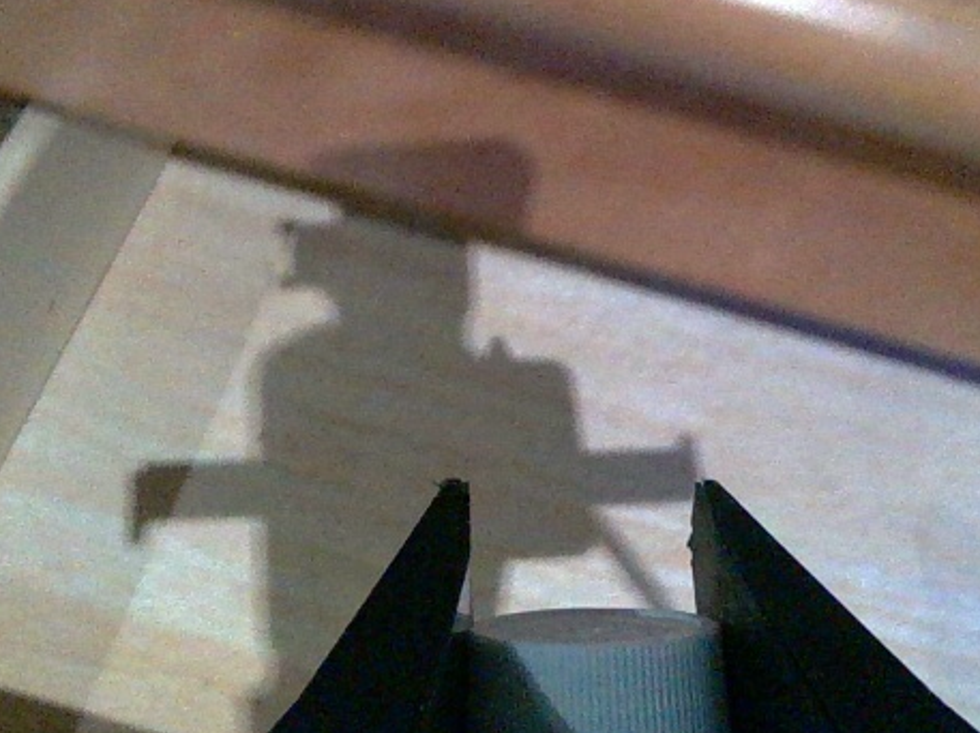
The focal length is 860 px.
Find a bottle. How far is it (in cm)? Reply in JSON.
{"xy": [590, 710], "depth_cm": 7.4}
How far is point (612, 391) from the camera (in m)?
0.315
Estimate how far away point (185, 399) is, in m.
0.294
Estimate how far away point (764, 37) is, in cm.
11.7
